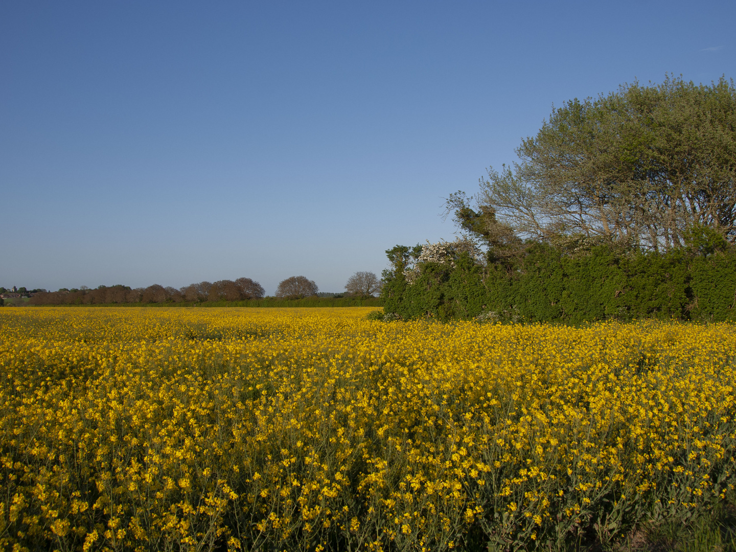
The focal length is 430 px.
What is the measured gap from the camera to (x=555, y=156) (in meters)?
19.3

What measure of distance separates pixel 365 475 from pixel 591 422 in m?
2.07

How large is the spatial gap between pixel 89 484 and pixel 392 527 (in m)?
2.43

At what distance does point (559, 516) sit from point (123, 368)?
21.1ft

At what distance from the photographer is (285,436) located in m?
3.84

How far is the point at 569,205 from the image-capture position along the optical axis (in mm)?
19208

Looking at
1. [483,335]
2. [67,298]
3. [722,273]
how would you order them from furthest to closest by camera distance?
[67,298], [722,273], [483,335]

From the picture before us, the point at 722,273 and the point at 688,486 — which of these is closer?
the point at 688,486

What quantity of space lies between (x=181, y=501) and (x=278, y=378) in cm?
307

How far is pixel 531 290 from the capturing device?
14.8 meters

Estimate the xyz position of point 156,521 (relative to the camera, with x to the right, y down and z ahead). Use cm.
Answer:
(-127, 148, 265)

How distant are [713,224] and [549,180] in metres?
6.56

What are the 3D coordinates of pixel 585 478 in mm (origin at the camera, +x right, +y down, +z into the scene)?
(1689, 1573, 3262)

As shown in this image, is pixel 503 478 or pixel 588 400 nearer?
pixel 503 478

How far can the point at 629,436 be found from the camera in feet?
12.6

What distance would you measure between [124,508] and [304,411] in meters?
1.79

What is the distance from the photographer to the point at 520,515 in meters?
2.97

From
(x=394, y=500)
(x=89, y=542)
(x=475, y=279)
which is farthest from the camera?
(x=475, y=279)

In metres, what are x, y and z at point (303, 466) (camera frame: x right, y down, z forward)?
(-0.50, 1.52, 3.44)

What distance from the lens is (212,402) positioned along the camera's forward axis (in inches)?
185

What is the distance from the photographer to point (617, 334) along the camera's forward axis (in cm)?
947

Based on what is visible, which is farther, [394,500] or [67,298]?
[67,298]

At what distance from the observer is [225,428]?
420 cm
